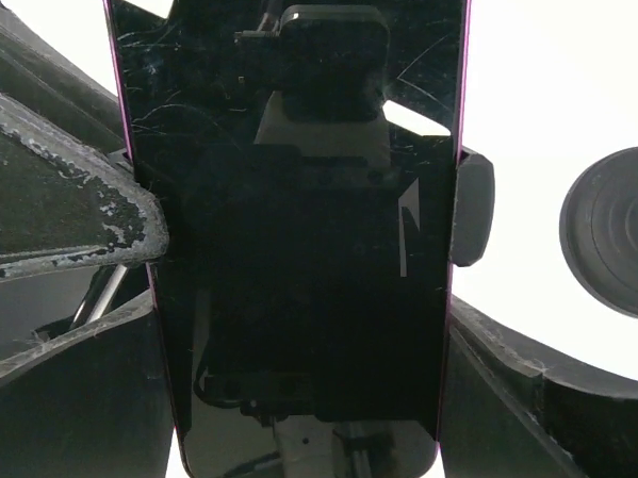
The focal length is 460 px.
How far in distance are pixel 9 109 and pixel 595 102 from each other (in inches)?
13.73

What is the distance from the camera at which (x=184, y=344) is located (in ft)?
0.34

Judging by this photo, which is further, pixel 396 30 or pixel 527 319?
pixel 527 319

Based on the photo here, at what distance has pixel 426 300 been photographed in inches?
4.04

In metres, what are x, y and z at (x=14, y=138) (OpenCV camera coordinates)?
(-0.058, -0.019, 0.086)

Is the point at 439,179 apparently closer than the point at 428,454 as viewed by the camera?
Yes

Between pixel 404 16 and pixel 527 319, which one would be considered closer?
pixel 404 16

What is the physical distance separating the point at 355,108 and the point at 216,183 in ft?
0.10

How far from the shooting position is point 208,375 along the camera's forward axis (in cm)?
10.7

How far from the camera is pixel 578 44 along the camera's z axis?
32.6 cm

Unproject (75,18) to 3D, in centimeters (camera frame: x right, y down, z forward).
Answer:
(-20.1, -18.1, 37.3)

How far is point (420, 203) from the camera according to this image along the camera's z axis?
0.10 metres

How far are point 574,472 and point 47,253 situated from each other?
0.10 meters

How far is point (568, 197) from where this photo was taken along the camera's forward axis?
306mm

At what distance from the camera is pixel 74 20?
37.3 centimetres

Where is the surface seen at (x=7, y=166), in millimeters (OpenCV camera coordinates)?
(-60, -14, 88)

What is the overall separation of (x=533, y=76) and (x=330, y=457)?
309 mm

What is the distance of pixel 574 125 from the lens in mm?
317

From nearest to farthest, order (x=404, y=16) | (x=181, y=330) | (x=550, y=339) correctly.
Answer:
(x=404, y=16)
(x=181, y=330)
(x=550, y=339)

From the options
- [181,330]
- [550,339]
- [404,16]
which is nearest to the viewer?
[404,16]

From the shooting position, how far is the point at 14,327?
12.79 inches

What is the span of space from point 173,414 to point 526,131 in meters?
0.30

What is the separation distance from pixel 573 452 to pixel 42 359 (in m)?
0.09
